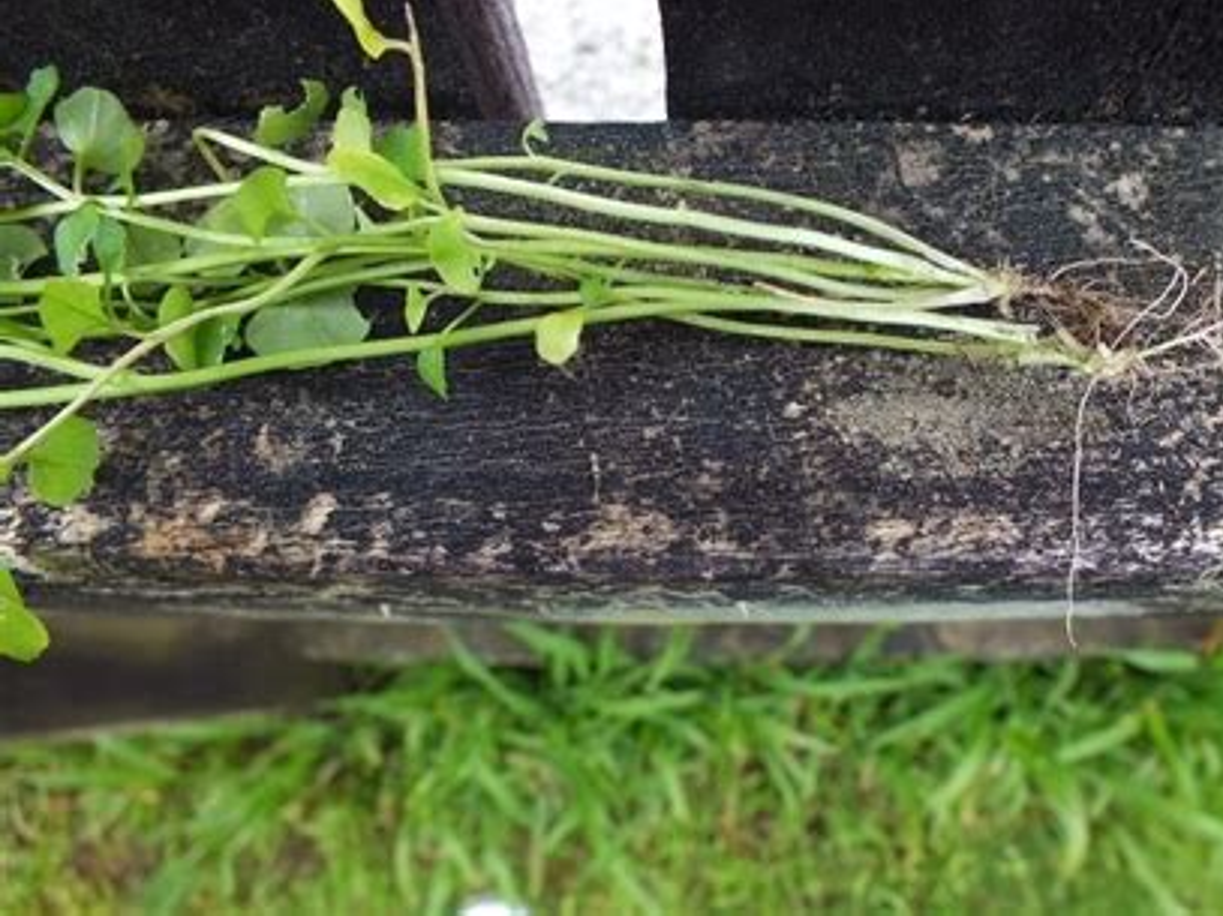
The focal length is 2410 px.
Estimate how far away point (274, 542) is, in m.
0.446
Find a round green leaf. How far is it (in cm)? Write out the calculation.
Position in the image: (308, 325)
Edges: (247, 334), (362, 316)
Apparent span = √((362 - 247)² + (334 - 316)²) = 116 px
Real span ≈ 2.1 cm
Distance from the camera = focal length × real span / apparent span = 2410 × 2.1 / 116 = 43.6 cm
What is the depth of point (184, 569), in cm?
44.9
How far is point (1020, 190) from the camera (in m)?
0.469
